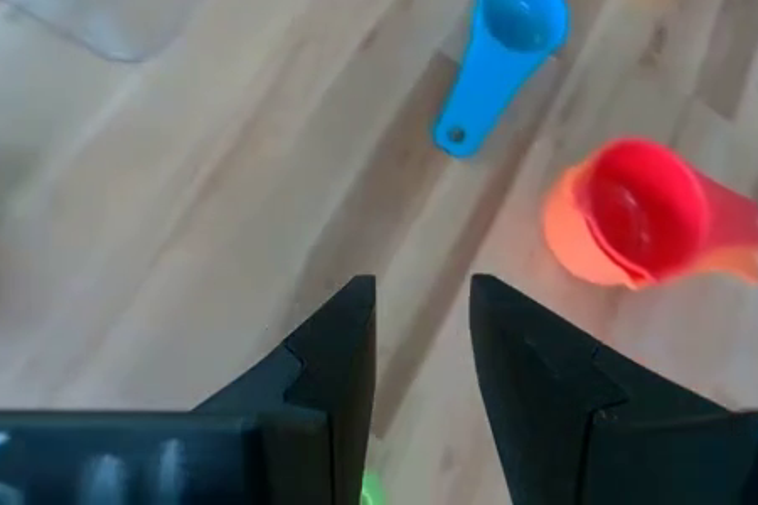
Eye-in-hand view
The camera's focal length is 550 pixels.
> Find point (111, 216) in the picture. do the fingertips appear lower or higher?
The fingertips are lower in the picture.
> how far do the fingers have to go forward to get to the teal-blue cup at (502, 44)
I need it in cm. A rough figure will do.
27 cm in the pointing direction.
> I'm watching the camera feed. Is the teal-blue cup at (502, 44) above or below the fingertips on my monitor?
In the image, the teal-blue cup at (502, 44) is above the fingertips.
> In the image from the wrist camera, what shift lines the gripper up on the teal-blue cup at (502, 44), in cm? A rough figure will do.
Move 7 cm right and 3 cm up to align with the teal-blue cup at (502, 44).
